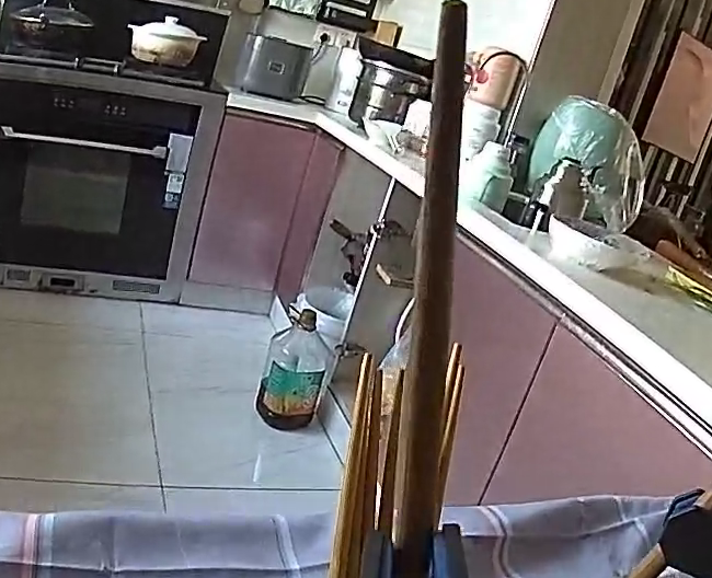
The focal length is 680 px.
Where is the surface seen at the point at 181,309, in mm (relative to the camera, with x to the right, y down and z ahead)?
(-620, 62, 2343)

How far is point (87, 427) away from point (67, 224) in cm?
83.1

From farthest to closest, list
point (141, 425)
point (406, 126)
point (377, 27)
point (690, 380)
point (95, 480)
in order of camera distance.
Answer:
point (377, 27) > point (406, 126) > point (141, 425) > point (95, 480) > point (690, 380)

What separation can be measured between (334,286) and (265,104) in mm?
668

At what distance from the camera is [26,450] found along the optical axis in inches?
56.38

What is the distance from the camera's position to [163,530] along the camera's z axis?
15.49 inches

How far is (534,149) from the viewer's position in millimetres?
1706

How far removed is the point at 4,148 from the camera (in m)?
1.928

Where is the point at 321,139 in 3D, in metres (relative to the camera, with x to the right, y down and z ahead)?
(-0.117, -0.498, 2.208)

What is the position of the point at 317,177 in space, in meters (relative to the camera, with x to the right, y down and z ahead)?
(-0.131, -0.370, 2.224)

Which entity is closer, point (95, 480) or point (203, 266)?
point (95, 480)

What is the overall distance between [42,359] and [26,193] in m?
0.590

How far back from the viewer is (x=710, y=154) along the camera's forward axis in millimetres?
3607

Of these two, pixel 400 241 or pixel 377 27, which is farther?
pixel 377 27

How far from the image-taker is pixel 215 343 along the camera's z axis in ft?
7.142

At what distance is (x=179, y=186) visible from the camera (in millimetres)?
2181

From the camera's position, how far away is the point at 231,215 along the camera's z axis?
228.0 cm

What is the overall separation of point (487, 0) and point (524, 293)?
4.009ft

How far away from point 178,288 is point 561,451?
5.492 ft

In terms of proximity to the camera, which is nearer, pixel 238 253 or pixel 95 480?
pixel 95 480

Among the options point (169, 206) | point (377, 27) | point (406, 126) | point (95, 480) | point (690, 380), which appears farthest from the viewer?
point (377, 27)

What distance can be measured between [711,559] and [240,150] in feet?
7.095

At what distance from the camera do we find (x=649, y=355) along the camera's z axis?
826 millimetres
